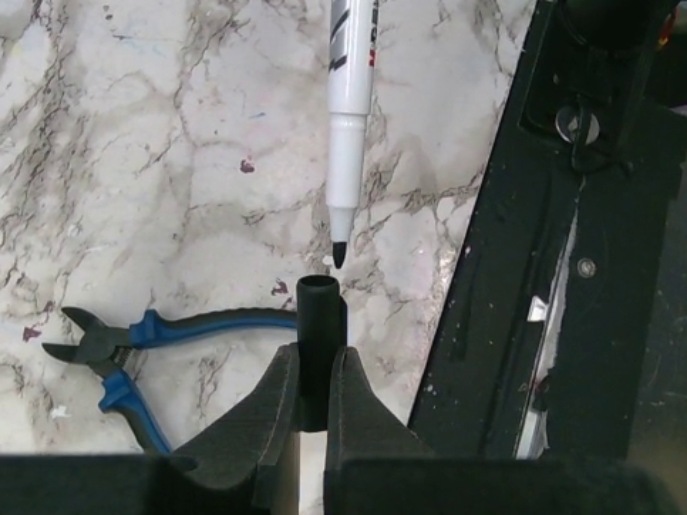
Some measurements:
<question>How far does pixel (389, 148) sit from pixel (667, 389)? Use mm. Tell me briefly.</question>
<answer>Estimated: 223 millimetres.</answer>
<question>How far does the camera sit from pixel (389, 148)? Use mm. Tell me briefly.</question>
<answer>358 millimetres, roughly.</answer>
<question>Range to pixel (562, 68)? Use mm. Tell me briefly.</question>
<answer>Close to 383 millimetres.</answer>
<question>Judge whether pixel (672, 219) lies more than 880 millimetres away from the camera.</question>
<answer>no</answer>
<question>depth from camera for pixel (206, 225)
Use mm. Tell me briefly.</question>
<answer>Around 328 millimetres.</answer>
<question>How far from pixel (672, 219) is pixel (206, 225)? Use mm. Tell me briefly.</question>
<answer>Somewhere around 295 millimetres.</answer>
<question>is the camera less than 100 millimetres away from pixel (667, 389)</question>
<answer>no</answer>
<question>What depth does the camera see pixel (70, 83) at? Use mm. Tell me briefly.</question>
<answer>Its depth is about 348 millimetres.</answer>
